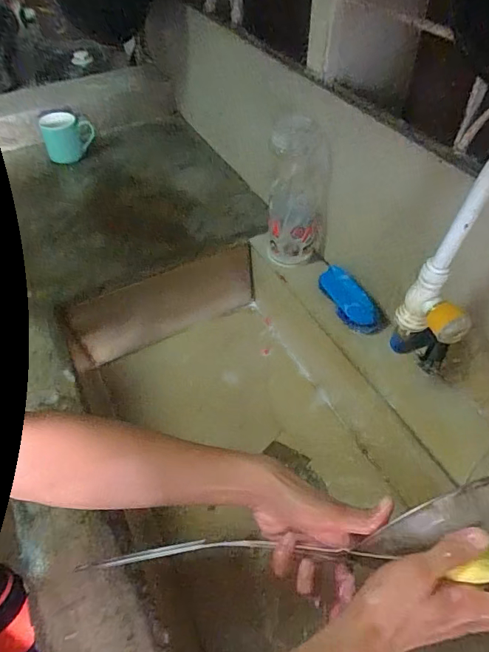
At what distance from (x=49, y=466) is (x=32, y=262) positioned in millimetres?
553

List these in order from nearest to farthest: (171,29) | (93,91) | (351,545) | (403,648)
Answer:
(403,648), (351,545), (171,29), (93,91)

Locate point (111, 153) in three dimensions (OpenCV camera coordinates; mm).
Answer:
(-310, -401, 1026)

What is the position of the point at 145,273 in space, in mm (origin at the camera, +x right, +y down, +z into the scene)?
(-177, -93, 785)

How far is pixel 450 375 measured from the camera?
63.1 cm

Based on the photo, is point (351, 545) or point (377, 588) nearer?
point (377, 588)

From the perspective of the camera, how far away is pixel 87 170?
1.013m

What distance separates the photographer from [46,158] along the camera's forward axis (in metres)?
1.028

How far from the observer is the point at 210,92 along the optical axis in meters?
1.038

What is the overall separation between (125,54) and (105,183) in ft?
1.589

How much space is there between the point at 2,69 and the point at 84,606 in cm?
133.3

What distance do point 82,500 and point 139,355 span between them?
507mm

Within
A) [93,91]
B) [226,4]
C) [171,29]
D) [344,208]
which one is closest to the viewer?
[344,208]

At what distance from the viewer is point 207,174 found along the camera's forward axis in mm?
992

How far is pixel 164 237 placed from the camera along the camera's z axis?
88.2 centimetres

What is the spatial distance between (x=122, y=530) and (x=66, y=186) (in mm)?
778

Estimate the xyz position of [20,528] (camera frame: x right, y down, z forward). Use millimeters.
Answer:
(-262, 237, 514)

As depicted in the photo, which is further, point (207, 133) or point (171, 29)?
point (207, 133)

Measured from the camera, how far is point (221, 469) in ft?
1.382

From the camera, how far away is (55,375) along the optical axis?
2.161ft

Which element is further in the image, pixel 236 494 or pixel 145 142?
pixel 145 142

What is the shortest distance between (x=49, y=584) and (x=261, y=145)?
3.117ft

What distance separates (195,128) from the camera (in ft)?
3.840
